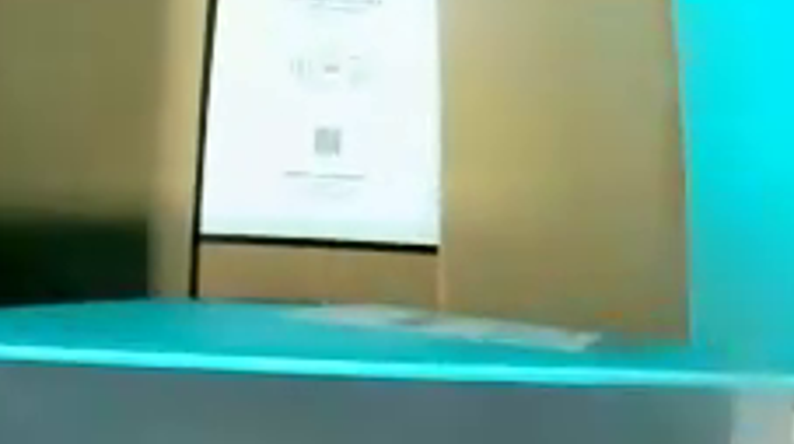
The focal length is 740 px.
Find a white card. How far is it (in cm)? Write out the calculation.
Position in the image: (327, 15)
Edge pixels: (208, 87), (438, 87)
Size in the image = 438 - 208 = 230 px
Actual size: about 11.4 cm
Depth = focal length * actual size / size in the image = 740 * 11.4 / 230 = 36.7 cm
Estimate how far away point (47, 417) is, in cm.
34.8
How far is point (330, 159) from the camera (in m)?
0.35
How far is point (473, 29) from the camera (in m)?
0.35
